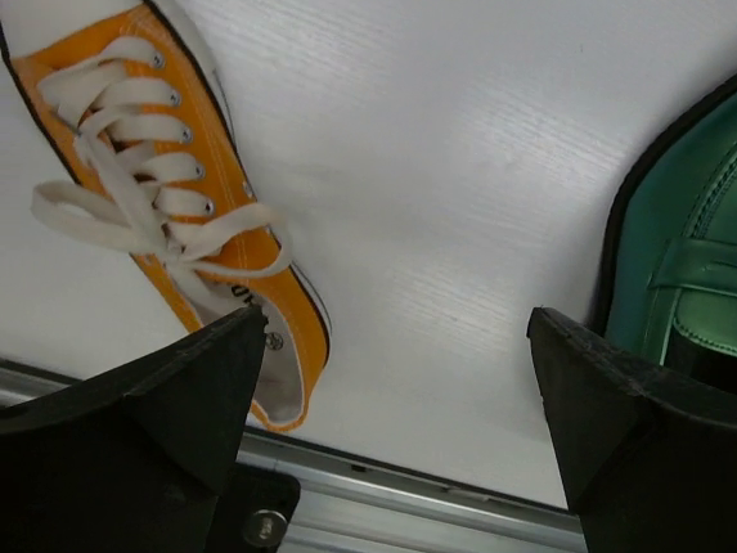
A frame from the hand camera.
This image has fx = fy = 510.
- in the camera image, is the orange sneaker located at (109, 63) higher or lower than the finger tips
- In the camera image, the orange sneaker located at (109, 63) appears higher than the finger tips.
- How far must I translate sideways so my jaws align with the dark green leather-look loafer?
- Approximately 16.0 cm right.
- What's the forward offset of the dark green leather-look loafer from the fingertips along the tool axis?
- It's 7.6 cm.
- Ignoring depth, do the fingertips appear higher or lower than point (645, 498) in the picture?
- The fingertips are higher in the picture.
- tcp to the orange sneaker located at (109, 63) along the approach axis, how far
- I'd say 11.6 cm.
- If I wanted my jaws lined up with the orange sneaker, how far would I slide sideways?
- Just about 12.2 cm left.
